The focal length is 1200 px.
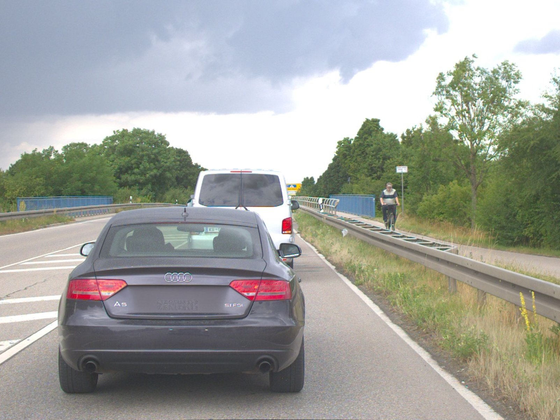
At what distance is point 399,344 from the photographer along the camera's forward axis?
1226 centimetres

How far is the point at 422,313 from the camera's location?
46.2ft

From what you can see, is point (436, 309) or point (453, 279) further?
point (453, 279)

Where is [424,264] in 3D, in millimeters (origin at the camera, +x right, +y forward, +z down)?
(2529, 21046, 953)

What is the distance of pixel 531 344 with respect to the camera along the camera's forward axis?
398 inches

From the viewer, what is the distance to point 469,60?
43.6 metres

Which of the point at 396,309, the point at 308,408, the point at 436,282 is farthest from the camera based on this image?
the point at 436,282

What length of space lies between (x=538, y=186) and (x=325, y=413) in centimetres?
2613

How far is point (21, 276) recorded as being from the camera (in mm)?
21697

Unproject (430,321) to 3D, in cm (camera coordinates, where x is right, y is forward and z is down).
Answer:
(167, 1330, 123)

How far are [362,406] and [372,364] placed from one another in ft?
7.17

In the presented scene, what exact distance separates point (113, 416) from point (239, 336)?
1073 mm

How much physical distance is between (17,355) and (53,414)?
9.90 feet

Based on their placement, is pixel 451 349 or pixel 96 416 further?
pixel 451 349

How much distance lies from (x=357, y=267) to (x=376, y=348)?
11.4 meters

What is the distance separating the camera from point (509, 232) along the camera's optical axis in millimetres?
34704

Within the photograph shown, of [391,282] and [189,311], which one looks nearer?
[189,311]

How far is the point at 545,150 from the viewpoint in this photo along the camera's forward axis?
105 feet

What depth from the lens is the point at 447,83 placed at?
42.9 metres

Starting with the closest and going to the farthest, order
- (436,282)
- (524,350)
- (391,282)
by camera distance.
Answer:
(524,350) → (436,282) → (391,282)

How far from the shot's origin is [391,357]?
1129 cm

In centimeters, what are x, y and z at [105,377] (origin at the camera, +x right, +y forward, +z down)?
(-120, 821, 114)

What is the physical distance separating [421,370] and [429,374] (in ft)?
0.69
